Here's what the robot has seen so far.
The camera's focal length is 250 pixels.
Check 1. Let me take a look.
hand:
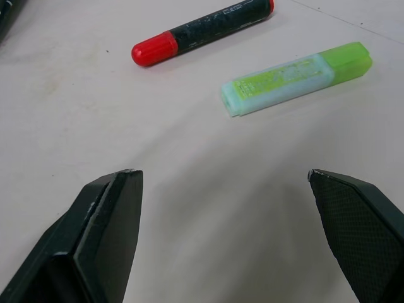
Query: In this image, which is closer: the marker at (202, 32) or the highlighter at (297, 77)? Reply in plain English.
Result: The highlighter is nearer the lens.
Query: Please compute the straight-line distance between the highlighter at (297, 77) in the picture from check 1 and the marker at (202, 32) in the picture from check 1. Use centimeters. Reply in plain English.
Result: Best guess: 7.4cm.
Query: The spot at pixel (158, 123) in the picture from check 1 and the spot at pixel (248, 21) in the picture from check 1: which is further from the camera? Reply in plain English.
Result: The spot at pixel (248, 21) in the picture from check 1 is further away.
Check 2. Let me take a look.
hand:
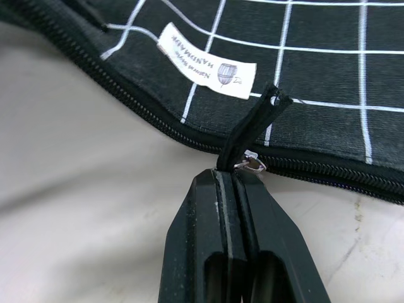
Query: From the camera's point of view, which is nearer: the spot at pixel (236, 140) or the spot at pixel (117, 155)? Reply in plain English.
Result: I'd say the spot at pixel (236, 140).
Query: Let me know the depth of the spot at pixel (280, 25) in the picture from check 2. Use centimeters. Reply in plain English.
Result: It's roughly 13.0cm from the lens.
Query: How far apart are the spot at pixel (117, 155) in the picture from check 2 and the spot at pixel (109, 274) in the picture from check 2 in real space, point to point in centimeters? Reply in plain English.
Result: Looks like 5.2cm.
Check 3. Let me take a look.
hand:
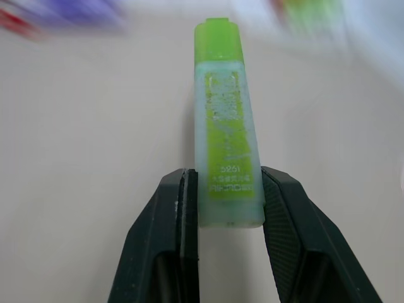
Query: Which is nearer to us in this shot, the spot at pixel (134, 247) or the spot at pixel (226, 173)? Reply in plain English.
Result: The spot at pixel (134, 247) is in front.
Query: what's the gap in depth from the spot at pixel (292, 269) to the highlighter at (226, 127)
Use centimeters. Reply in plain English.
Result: The gap is 3.4cm.
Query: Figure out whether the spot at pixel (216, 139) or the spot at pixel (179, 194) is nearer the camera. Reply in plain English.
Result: The spot at pixel (179, 194) is closer to the camera.
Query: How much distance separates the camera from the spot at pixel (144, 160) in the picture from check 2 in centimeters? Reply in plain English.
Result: About 11.4cm.
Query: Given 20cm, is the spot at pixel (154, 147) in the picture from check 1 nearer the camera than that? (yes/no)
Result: yes
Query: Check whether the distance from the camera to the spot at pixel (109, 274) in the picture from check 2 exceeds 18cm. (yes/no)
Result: no
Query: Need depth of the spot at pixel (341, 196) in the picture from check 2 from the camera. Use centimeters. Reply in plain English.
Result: Somewhere near 10.8cm.
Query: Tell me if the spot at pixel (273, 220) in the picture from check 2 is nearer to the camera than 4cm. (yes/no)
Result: no
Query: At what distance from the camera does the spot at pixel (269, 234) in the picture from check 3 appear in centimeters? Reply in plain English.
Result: 7.8cm or so.
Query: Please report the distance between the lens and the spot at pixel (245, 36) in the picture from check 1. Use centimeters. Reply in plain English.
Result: The depth is 19.3cm.
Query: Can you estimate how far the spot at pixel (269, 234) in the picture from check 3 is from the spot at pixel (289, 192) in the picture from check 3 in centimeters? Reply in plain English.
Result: Roughly 1.6cm in a straight line.
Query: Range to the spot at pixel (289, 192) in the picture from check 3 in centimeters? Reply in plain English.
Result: That's 7.3cm.
